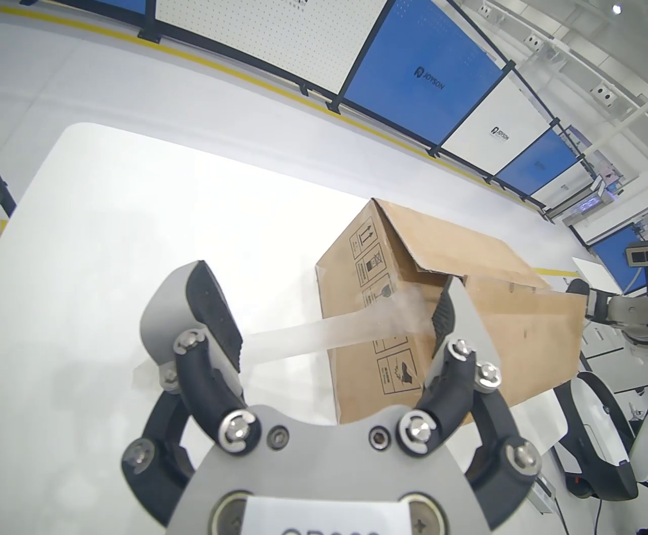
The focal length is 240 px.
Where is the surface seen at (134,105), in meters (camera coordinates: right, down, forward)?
(-0.996, -0.825, 1.159)

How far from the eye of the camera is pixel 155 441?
0.068m

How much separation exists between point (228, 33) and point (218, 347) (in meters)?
2.293

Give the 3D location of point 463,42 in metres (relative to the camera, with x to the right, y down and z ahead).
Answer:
(1.071, -1.813, 1.804)

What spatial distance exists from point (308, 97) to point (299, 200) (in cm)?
201.5

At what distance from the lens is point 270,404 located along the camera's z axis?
0.274 metres

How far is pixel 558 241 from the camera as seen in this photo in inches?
140.86

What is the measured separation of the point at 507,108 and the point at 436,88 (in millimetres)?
890

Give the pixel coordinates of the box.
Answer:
(506, 314)

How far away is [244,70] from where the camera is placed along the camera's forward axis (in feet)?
5.832

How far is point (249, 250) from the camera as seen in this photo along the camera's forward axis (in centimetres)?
36.3

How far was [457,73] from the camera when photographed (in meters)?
2.017

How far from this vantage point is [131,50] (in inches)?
53.34

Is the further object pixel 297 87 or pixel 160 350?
pixel 297 87

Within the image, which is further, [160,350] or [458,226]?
[458,226]

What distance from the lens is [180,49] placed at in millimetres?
1580

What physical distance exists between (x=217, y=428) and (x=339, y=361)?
258 mm

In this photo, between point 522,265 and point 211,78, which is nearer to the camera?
point 522,265
